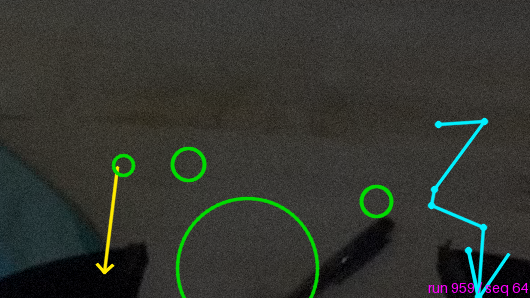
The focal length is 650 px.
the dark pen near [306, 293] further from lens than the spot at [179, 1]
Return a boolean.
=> false
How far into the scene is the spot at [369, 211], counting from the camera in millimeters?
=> 430
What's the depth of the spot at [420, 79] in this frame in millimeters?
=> 469
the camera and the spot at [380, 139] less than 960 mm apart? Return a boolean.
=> true
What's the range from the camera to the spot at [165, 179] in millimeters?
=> 448
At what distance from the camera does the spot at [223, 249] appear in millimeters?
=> 426
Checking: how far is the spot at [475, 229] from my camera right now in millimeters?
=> 420
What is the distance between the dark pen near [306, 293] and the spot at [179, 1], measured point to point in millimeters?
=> 246
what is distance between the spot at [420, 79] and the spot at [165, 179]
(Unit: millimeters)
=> 194
